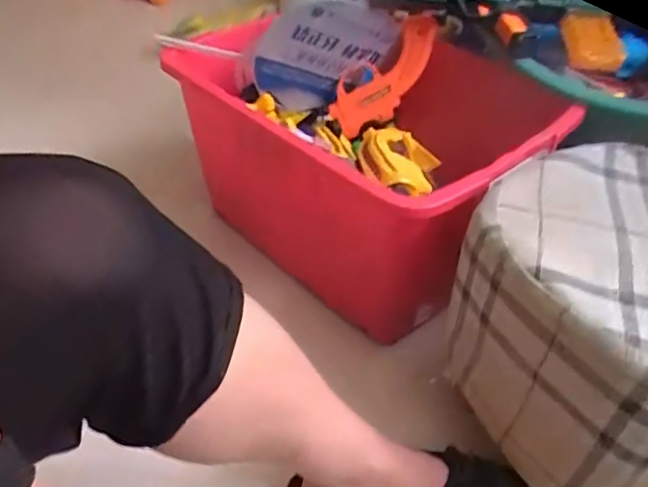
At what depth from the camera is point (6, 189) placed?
0.29 meters

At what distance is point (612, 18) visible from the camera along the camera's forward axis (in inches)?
28.38

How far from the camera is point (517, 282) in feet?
1.50

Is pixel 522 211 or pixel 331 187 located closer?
pixel 522 211

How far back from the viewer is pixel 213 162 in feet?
2.67

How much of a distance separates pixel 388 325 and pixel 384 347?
44 mm

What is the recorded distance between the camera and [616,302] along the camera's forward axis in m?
0.43

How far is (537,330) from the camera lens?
18.20 inches

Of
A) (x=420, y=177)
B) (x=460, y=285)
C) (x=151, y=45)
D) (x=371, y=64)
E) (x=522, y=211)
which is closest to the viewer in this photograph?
(x=522, y=211)

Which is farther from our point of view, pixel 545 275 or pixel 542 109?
pixel 542 109

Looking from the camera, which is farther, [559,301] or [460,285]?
[460,285]

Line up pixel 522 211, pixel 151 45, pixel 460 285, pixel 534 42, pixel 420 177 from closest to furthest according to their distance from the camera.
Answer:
pixel 522 211 → pixel 460 285 → pixel 420 177 → pixel 534 42 → pixel 151 45

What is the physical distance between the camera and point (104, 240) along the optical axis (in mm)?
288

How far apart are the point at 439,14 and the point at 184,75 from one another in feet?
1.11

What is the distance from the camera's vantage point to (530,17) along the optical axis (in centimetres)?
73.9

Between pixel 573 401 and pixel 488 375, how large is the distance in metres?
0.10

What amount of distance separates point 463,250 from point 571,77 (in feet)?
0.80

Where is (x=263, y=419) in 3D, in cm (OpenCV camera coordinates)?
(-4.3, 12.5, 41.1)

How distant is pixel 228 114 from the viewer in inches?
27.16

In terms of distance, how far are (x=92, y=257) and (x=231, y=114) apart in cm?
42.2

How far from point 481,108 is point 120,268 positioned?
1.797ft

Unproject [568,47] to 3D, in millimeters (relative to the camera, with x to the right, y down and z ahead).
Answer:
(321, -258, 766)

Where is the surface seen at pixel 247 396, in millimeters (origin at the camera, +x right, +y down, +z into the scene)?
(-53, 107, 405)
